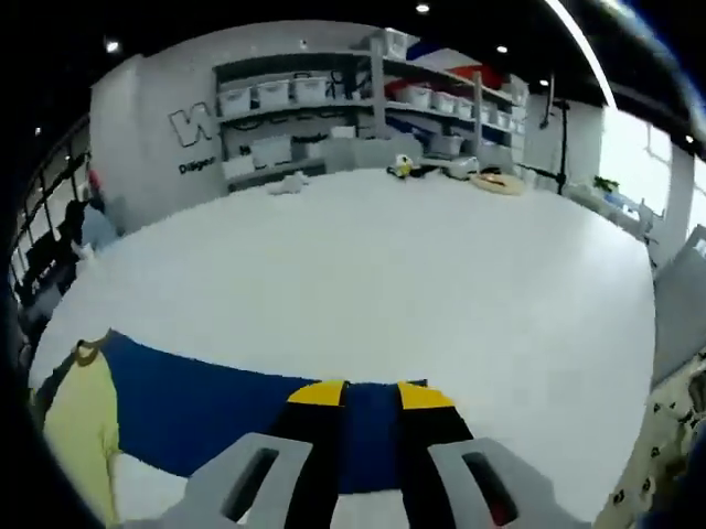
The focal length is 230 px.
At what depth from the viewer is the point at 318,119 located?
2.159 metres

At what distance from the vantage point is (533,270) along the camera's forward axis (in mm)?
325

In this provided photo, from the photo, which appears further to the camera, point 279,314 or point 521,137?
point 521,137

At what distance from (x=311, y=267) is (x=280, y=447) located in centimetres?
30.6

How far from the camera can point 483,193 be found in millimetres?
731

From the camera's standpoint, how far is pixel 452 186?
2.580 feet

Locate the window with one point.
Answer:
(629,154)

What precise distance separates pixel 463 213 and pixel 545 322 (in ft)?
1.252

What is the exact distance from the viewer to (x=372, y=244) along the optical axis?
15.87 inches

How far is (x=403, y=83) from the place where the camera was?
88.19 inches

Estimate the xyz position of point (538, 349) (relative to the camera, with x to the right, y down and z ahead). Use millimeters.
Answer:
(191, 82, 199)

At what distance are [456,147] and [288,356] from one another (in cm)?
313.1

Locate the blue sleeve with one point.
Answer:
(199, 402)

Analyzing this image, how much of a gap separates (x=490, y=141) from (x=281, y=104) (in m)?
3.312

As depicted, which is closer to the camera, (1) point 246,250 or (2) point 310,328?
(2) point 310,328

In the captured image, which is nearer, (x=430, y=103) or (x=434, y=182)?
(x=434, y=182)

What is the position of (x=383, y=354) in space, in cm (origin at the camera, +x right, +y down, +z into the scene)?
(1.6, 7.5, 21.6)

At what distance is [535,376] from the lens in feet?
0.571

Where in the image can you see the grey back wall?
[143, 143]

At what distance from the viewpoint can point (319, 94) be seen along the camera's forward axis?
5.091 ft
